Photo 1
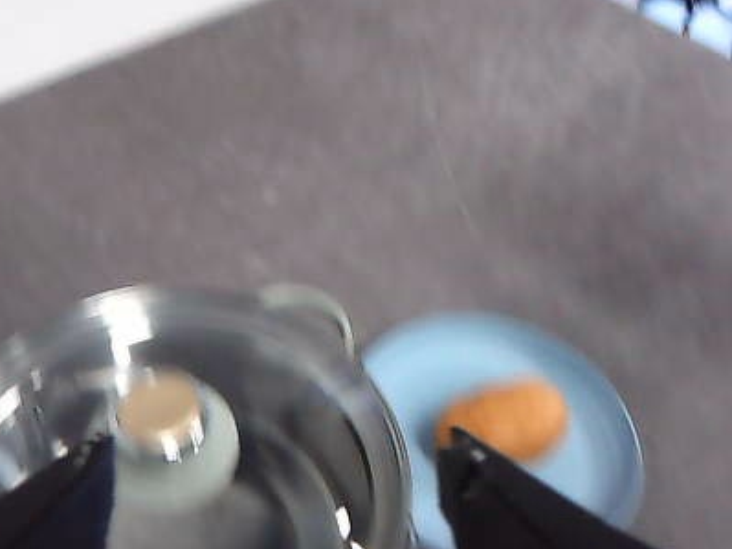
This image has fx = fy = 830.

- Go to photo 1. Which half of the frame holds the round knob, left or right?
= left
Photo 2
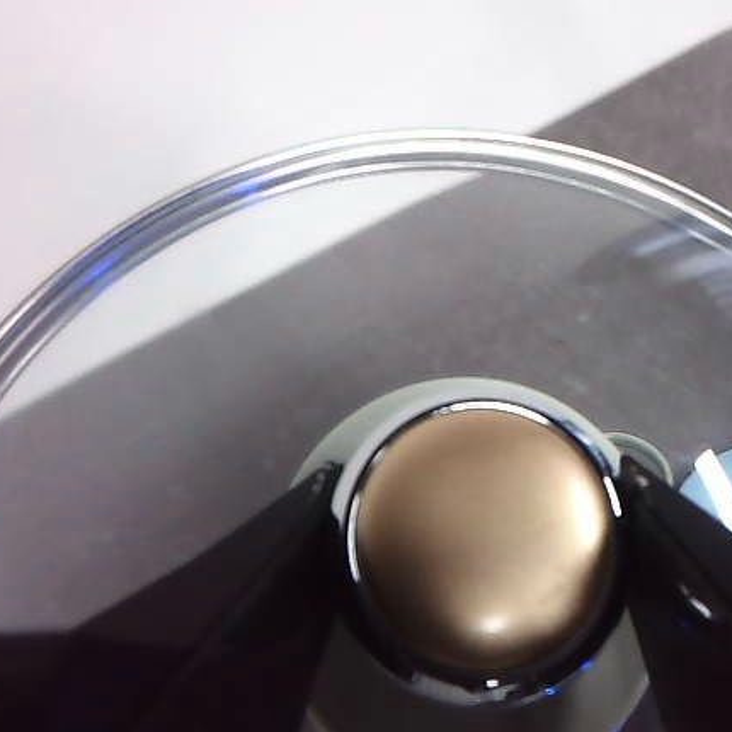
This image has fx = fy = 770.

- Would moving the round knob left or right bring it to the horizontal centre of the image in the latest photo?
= left
